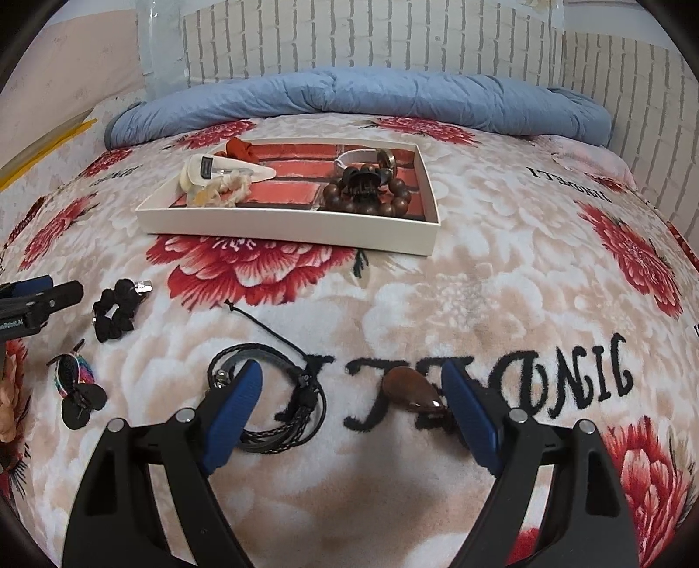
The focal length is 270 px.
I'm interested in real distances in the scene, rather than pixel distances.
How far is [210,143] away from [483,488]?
0.75m

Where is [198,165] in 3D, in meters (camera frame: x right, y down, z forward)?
(-0.195, -0.156, 0.282)

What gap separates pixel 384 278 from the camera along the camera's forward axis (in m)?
0.21

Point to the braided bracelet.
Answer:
[280,393]

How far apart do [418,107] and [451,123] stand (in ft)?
0.37

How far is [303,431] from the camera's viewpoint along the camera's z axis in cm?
12.3

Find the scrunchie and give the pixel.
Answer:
(115, 316)

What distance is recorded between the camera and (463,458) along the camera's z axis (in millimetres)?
113

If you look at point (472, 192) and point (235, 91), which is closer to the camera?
point (472, 192)

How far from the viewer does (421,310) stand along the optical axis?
0.624 ft

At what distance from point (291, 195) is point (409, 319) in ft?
0.68

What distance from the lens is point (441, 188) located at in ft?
1.05

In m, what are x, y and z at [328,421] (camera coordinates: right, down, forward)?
(-0.012, 0.073, 0.133)

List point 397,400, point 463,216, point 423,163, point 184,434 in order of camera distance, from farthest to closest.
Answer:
point 423,163 > point 463,216 > point 397,400 > point 184,434

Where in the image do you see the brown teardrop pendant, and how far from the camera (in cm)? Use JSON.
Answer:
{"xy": [413, 389], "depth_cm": 14.1}

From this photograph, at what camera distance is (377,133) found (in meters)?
0.48

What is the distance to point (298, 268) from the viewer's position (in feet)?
0.72

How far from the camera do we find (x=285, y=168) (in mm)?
361

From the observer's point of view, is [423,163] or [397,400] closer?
[397,400]

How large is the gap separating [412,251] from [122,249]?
33.1 centimetres

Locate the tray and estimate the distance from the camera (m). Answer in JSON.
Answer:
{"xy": [297, 227], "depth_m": 0.226}
